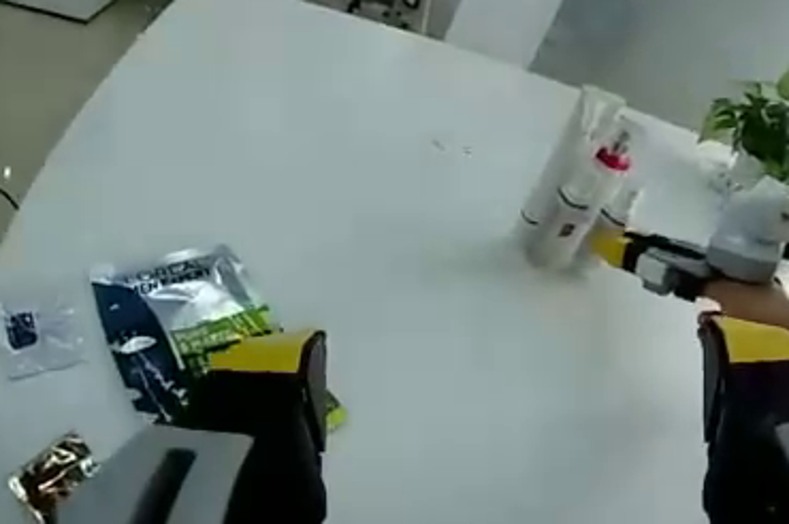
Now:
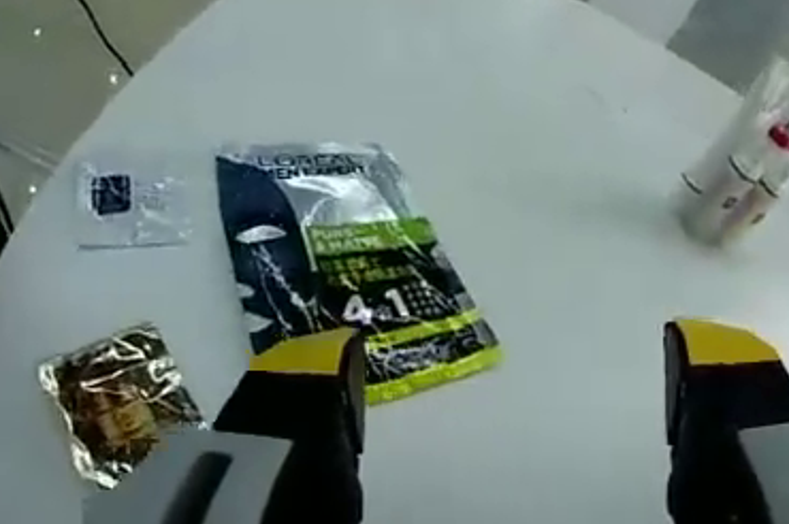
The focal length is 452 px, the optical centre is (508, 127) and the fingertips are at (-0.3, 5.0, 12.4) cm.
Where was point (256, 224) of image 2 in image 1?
[132, 336]
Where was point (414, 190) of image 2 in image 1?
[258, 280]
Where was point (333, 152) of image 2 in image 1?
[184, 259]
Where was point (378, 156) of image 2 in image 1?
[223, 255]
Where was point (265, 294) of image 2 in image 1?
[149, 394]
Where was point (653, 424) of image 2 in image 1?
[518, 455]
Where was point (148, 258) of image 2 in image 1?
[59, 379]
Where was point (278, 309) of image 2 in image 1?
[160, 405]
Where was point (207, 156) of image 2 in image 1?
[86, 283]
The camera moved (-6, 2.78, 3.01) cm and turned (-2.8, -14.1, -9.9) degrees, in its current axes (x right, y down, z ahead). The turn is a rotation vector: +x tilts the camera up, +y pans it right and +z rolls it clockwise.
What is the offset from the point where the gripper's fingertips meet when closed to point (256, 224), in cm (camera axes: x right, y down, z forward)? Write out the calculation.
Same point in image 1: (132, 336)
Lens distortion: too large to triangulate
Depth by eye ≈ 19.2 cm
Right of the camera ≈ -12.3 cm
Down from the camera ≈ 4.7 cm
From the fingertips = (right, down, depth) − fingertips = (-12.3, 4.7, 19.2) − (-0.3, 5.0, 12.4) = (-12.0, -0.3, 6.8) cm
Would the fingertips close on that exact spot? no
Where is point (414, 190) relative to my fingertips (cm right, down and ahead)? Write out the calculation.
Same point in image 1: (258, 280)
Lens distortion: too large to triangulate
Depth by eye ≈ 27.7 cm
Right of the camera ≈ -5.9 cm
Down from the camera ≈ 4.0 cm
From the fingertips = (right, down, depth) − fingertips = (-5.9, 4.0, 27.7) − (-0.3, 5.0, 12.4) = (-5.6, -1.0, 15.3) cm
Would the fingertips close on that exact spot? no
